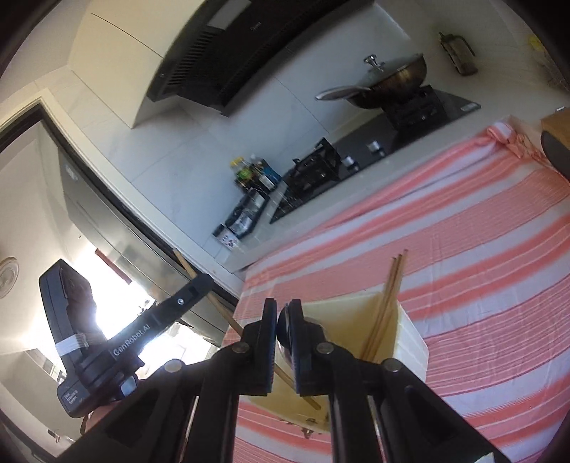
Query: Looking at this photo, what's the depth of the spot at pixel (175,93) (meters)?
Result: The spot at pixel (175,93) sits about 0.673 meters away.
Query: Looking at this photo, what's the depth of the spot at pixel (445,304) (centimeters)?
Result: 21.2 centimeters.
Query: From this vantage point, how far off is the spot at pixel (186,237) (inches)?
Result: I'd estimate 30.1 inches.
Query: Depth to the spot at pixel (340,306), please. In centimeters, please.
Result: About 20.4 centimeters from the camera.
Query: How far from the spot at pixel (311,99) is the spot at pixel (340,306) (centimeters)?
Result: Best guess: 93.3 centimeters.
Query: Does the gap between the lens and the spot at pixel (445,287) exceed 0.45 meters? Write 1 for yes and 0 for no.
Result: 0
